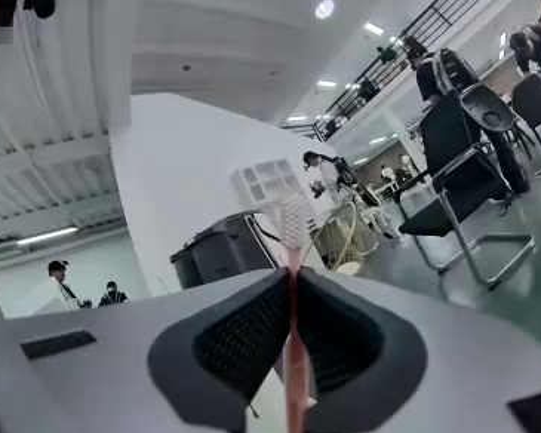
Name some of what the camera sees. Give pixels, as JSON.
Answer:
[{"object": "pink toothbrush", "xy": [292, 229]}]

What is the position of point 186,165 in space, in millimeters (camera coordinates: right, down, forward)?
(-1118, -632, 2834)

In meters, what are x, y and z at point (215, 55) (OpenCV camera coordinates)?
(-1.516, -3.955, 4.678)

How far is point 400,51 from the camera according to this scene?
4.050 metres

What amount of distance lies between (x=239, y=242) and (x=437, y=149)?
1506 mm

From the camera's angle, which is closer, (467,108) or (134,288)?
(467,108)

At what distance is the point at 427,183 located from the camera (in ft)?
15.443

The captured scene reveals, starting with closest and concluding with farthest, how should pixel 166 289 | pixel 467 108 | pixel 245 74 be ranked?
pixel 467 108, pixel 166 289, pixel 245 74

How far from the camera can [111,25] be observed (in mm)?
968

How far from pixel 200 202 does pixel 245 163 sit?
98.5 centimetres

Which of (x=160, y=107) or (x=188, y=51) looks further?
(x=188, y=51)

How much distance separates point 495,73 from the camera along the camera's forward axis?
3554mm

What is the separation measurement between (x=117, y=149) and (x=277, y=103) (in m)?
6.006

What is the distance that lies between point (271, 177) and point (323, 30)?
15.488 ft

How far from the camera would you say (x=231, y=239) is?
1723 millimetres

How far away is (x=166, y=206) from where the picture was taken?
2393 mm

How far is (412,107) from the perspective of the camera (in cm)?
462.4

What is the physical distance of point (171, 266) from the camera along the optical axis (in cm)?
191.3
